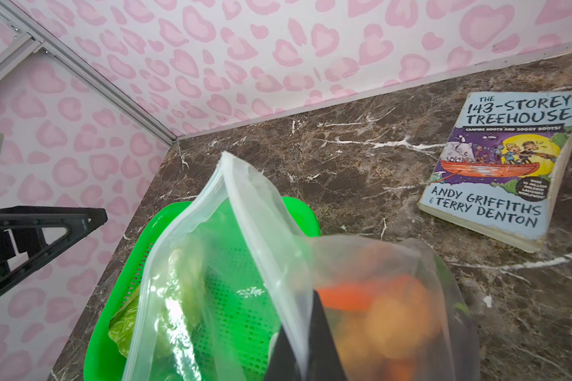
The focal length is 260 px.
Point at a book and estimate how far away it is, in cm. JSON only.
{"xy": [492, 187], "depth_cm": 31.6}
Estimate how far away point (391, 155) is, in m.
0.44
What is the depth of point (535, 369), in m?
0.24
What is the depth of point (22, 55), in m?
0.59
